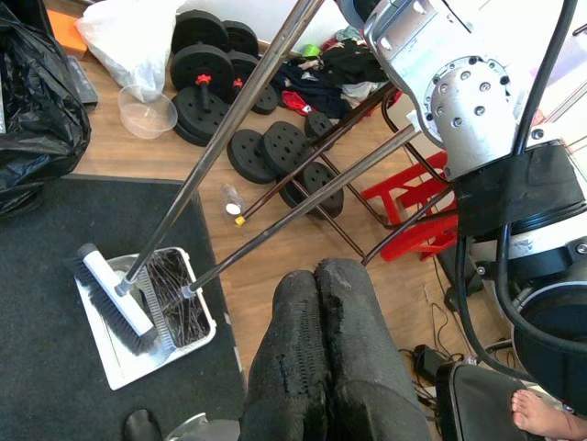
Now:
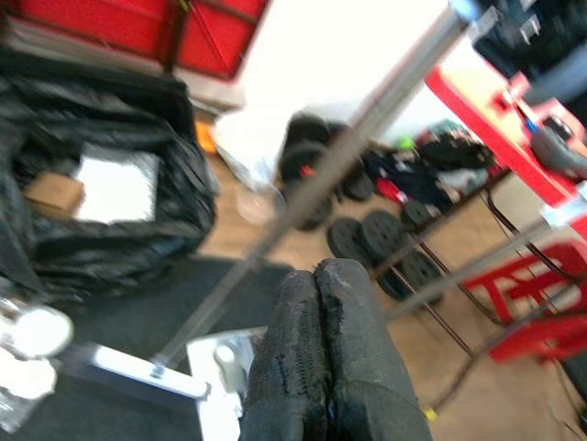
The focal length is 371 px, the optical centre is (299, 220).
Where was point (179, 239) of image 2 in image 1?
[42, 156]
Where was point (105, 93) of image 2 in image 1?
out of view
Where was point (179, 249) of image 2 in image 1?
[43, 168]
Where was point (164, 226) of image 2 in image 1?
[21, 141]
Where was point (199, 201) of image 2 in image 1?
[63, 110]
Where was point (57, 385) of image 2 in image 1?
out of view
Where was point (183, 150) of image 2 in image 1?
[32, 45]
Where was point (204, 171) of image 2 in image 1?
[65, 73]
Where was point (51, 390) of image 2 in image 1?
out of view
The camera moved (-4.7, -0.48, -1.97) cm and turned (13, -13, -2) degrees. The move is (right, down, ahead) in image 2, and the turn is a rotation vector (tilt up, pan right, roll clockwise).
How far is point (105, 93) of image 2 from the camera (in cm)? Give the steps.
In image 1: out of view, so can't triangulate
Estimated depth ≈ 83.2 cm
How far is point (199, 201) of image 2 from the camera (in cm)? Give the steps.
In image 1: (63, 110)
Lens distortion: small
Without the rotation = (63, 110) rotated by (-13, 13, 2) degrees = (176, 198)
Disparity in x = 176 − 199 = -23 px
Pixels from centre = 176 − 299 = -123 px
Depth = (focal length × move right − pixels from centre × move ahead) ÷ disparity = (371 × (-4.7) − (-123) × (-1.97)) ÷ (-23) = (-1743.7 − 242.31) ÷ (-23) = -1986.01 ÷ (-23) = 86.3 cm
